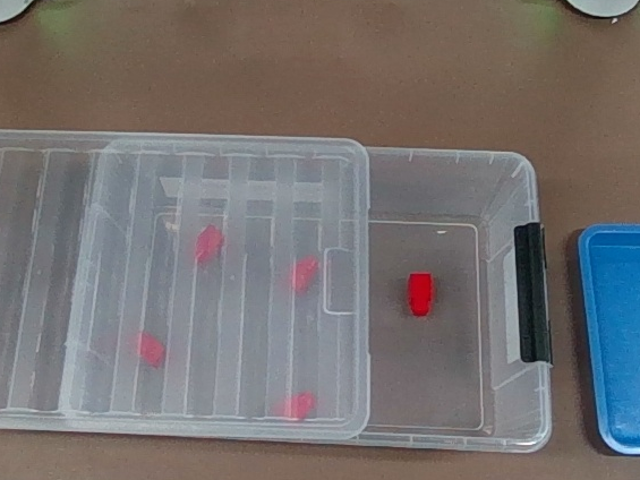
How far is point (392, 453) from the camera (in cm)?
103.3
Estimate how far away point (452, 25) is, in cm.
129.1
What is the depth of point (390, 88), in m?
1.246
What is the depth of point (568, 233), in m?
1.145
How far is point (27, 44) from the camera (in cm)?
128.9
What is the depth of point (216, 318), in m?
0.913
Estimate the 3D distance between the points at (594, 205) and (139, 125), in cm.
73.6
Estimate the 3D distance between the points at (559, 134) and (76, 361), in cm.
82.1
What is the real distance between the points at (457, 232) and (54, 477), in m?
0.685
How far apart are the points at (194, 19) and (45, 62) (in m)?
0.265
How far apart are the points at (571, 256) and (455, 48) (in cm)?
40.9
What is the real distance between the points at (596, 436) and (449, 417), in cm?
20.2
